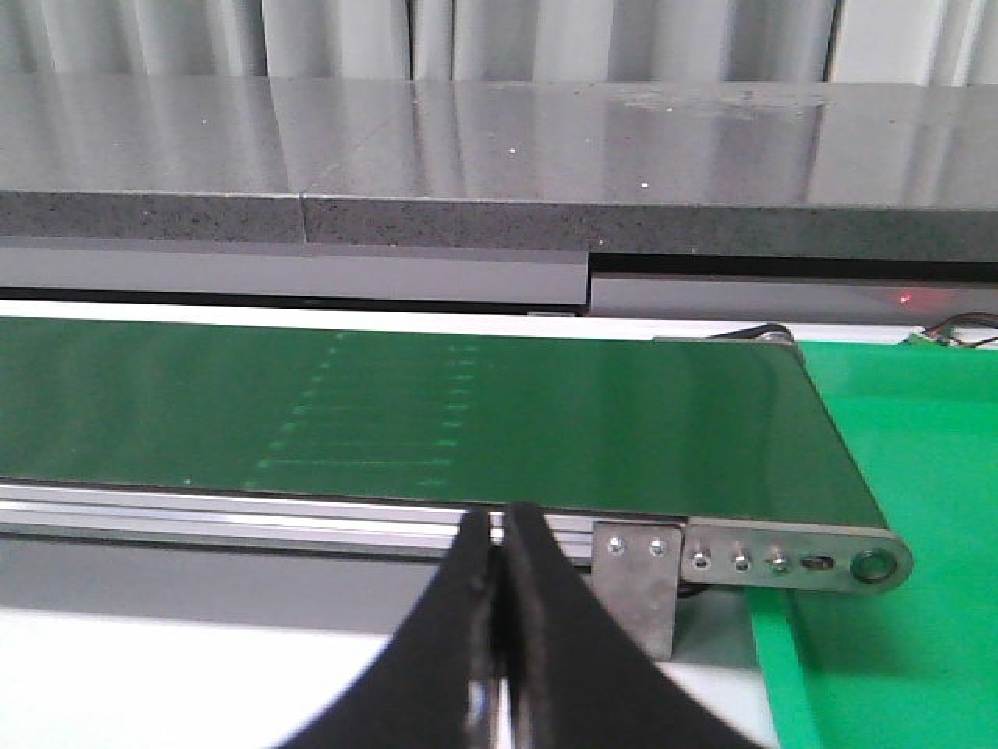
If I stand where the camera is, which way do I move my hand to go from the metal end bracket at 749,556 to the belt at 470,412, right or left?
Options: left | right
left
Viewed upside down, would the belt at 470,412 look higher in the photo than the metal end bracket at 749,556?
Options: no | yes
no
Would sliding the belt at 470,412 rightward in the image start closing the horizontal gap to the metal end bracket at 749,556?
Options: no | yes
yes
